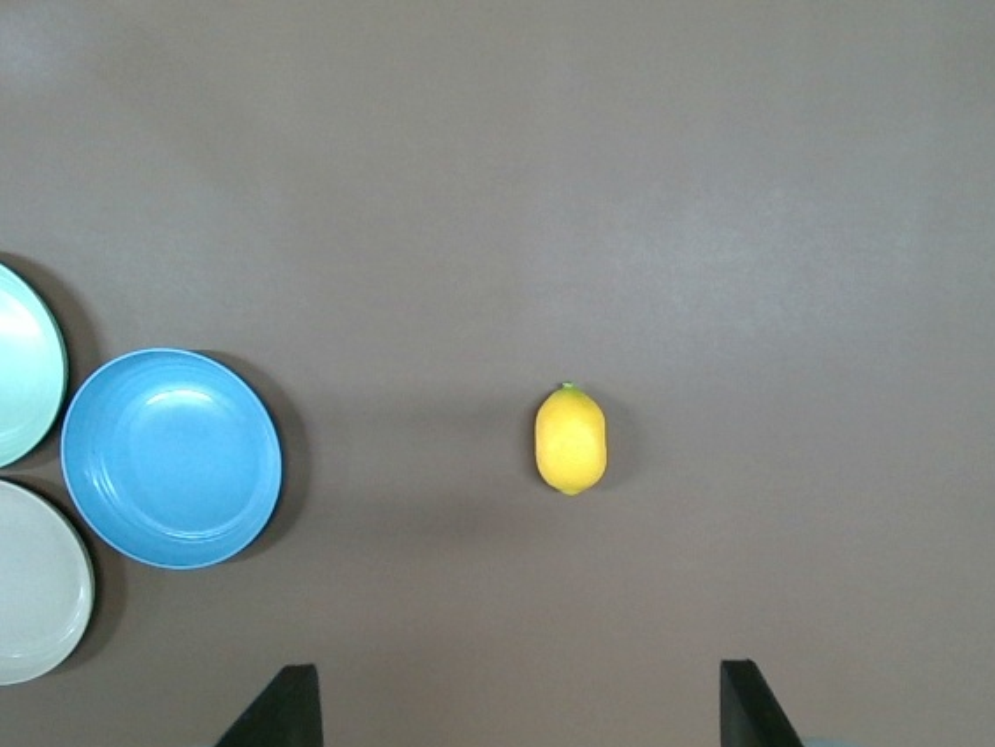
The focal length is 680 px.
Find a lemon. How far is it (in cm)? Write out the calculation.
Pixel: (570, 442)
Endpoints: (570, 384), (570, 494)
Size in the image = 494 - 384 = 110 px
Physical size: about 9.2 cm
Distance from the camera = focal length * physical size / size in the image = 680 * 9.2 / 110 = 56.9 cm
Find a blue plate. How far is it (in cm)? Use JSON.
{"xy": [173, 457], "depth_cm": 61.4}
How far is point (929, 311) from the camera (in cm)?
57.7
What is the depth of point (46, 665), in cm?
64.0
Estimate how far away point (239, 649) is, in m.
0.650
